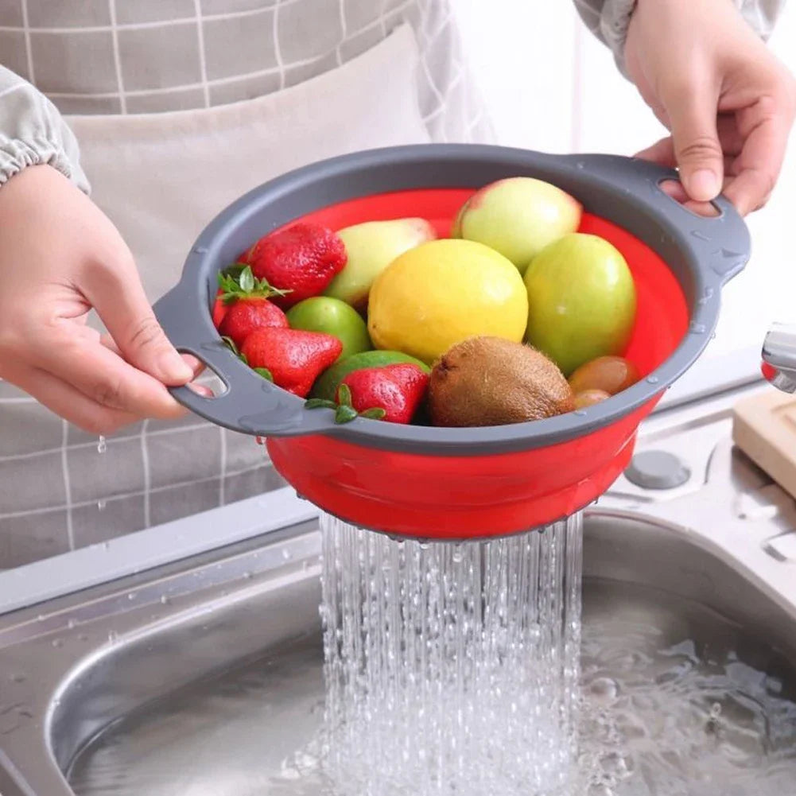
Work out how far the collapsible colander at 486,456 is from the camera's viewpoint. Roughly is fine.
Around 82cm.

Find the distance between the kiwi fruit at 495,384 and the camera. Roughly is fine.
Its depth is about 86cm.

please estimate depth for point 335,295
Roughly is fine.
It's roughly 99cm from the lens.

